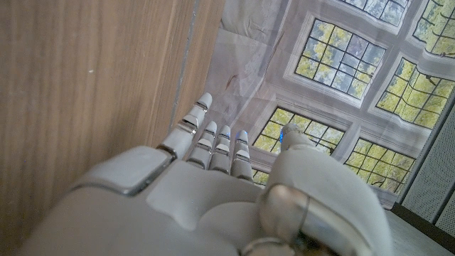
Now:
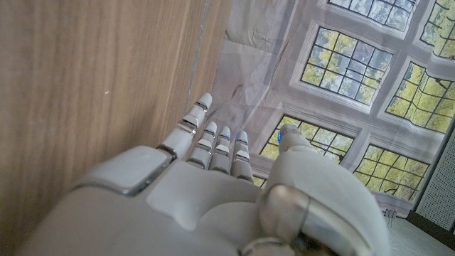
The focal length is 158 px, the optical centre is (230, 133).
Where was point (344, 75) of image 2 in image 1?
[337, 69]
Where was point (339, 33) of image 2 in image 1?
[334, 26]
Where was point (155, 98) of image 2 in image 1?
[143, 82]
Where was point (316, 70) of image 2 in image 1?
[310, 63]
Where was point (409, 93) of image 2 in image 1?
[399, 89]
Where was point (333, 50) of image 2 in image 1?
[327, 43]
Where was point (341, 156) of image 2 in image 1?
[332, 149]
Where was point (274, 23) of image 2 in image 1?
[269, 13]
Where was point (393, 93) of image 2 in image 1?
[384, 88]
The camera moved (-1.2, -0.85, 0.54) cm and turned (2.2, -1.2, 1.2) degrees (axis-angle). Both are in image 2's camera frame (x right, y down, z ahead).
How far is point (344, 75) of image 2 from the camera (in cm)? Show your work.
Match in image 1: (337, 69)
Lens distortion: small, but non-square pixels can throw off triangulation
Estimated depth ~ 53.8 cm
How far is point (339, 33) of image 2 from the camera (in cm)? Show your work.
Match in image 1: (334, 26)
Lens distortion: small, but non-square pixels can throw off triangulation
Estimated depth ~ 51.4 cm
